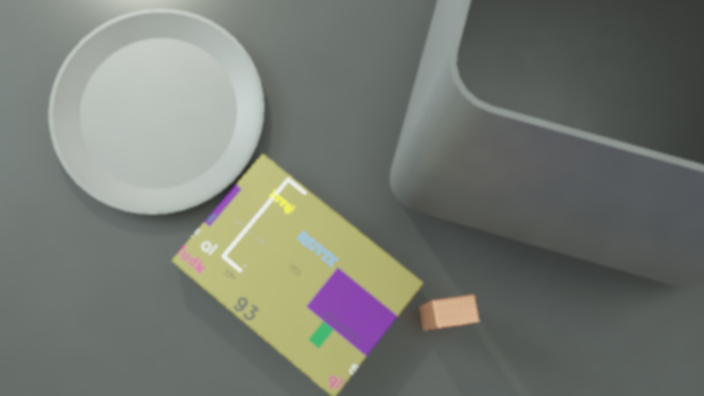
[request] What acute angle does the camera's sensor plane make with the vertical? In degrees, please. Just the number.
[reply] 79
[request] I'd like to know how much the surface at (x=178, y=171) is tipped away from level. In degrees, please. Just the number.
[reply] 0
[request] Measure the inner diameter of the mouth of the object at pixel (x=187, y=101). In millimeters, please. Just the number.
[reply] 159
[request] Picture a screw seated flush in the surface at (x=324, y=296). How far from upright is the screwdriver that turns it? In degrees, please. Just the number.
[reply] 0
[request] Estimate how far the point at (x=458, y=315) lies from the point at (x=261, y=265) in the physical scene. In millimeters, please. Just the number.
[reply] 143
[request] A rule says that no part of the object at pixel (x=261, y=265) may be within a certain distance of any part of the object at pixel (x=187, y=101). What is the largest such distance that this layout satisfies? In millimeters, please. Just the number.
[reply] 7
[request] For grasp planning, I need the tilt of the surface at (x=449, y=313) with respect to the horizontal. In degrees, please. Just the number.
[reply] 0
